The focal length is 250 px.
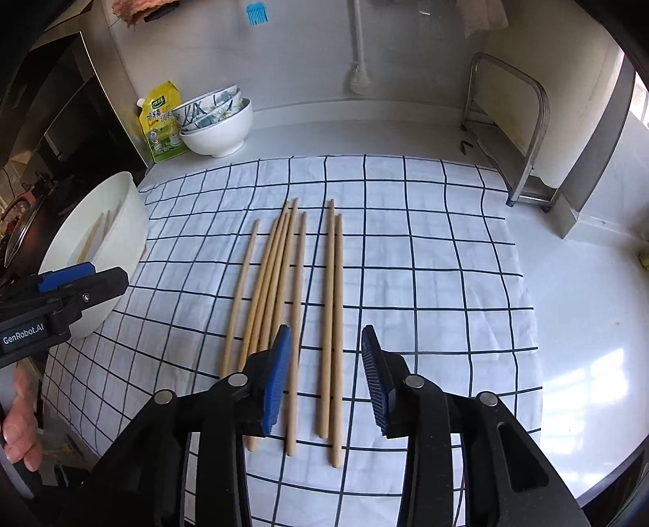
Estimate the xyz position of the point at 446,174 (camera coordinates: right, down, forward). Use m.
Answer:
(0.139, -0.118, 0.245)

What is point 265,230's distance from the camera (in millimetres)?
271

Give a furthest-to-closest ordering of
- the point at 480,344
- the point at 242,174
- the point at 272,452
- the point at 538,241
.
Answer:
the point at 242,174
the point at 538,241
the point at 480,344
the point at 272,452

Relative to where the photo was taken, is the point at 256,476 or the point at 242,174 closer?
the point at 256,476

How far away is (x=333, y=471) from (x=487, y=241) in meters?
0.263

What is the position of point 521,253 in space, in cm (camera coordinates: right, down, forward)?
(21.8, -2.5, 21.5)

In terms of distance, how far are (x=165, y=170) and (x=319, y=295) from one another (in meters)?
0.459

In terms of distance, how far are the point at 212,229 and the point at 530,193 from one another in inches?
16.48

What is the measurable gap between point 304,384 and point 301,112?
447mm

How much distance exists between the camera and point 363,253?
240mm

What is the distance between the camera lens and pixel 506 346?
0.561 ft

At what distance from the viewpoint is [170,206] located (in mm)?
326

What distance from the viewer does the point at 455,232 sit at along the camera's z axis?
239mm

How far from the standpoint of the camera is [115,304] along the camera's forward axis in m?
0.239

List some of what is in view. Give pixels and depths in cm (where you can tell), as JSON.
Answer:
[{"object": "white checked cloth", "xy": [425, 264], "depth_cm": 22.4}, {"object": "metal rack", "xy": [523, 134]}, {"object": "yellow seasoning pouch", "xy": [160, 122], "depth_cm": 37.6}, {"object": "white oval tub", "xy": [121, 227], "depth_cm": 22.4}]

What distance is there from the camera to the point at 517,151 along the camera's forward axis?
27.9 centimetres

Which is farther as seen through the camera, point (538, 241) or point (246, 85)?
point (246, 85)

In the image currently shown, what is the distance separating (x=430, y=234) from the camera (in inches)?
9.50
